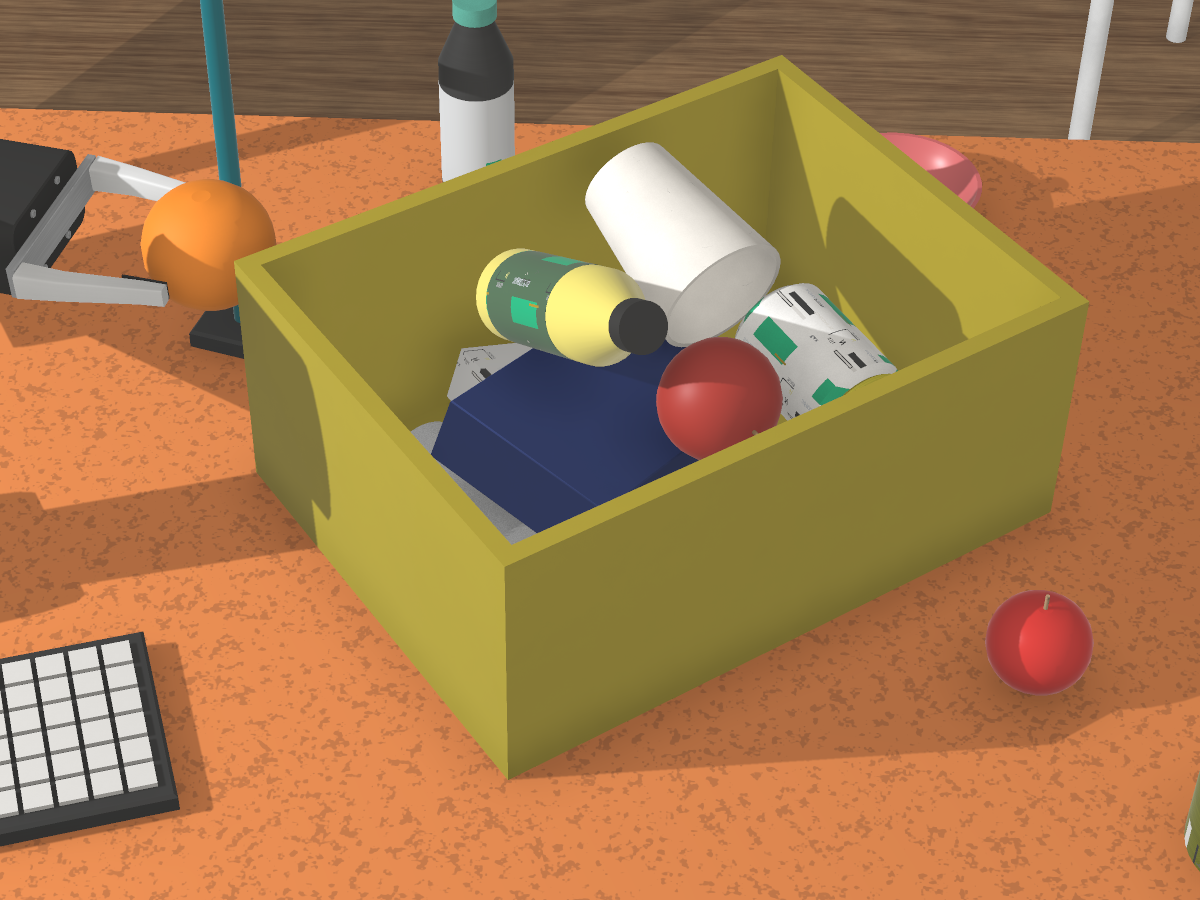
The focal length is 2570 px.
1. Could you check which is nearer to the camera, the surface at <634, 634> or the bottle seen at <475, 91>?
The surface at <634, 634>.
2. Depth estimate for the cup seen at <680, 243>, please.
About 1.52 m.
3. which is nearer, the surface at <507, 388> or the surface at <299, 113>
The surface at <507, 388>.
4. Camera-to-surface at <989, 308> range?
About 1.56 m.
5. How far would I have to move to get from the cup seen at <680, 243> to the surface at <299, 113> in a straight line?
About 2.04 m.
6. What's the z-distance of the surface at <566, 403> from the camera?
About 1.49 m.
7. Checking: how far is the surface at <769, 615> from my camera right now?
About 1.49 m.
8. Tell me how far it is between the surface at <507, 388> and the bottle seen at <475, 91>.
About 0.34 m.
